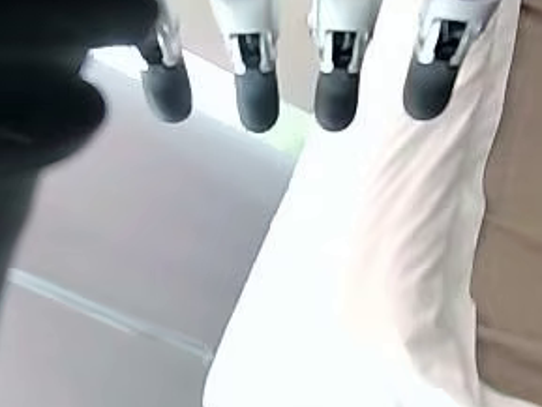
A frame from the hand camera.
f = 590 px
sensor-to-surface at x=167, y=207 distance: 186 centimetres
Euclidean the surface at x=218, y=137–the surface at x=332, y=79: 183 centimetres
the surface at x=332, y=79 observed depth: 17 centimetres
viewer distance to the surface at x=111, y=351: 168 centimetres
front-most of the surface at x=218, y=137, the surface at x=466, y=70: the surface at x=466, y=70
the surface at x=537, y=122 range from camera: 79 centimetres
